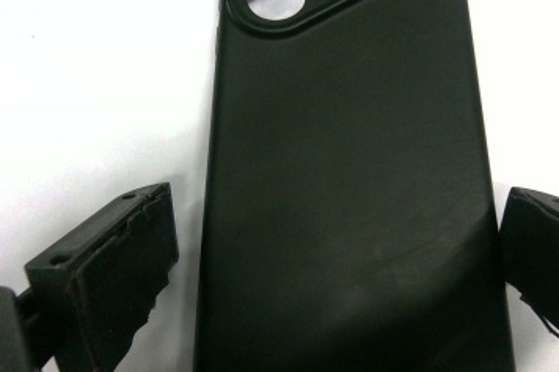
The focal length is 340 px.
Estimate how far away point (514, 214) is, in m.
0.09
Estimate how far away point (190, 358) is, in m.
0.11
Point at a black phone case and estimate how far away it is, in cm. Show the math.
Position in the image: (352, 286)
Edges: (208, 188), (490, 188)
Size in pixels = 490 - 208 = 282 px
Real size ≈ 7.8 cm
Depth = focal length * real size / size in pixels = 340 * 7.8 / 282 = 9.4 cm
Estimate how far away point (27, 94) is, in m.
0.12
